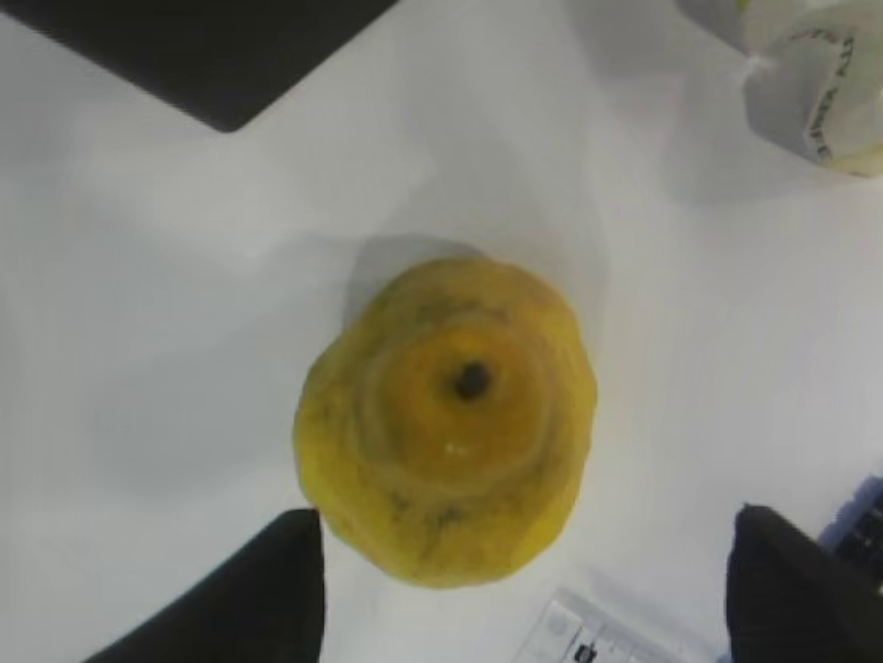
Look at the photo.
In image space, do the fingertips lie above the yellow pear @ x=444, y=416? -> No.
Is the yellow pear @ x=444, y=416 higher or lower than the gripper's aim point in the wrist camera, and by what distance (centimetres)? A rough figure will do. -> Up by 2cm.
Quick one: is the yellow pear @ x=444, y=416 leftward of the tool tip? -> Yes.
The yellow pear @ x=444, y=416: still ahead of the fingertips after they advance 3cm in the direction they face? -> No.
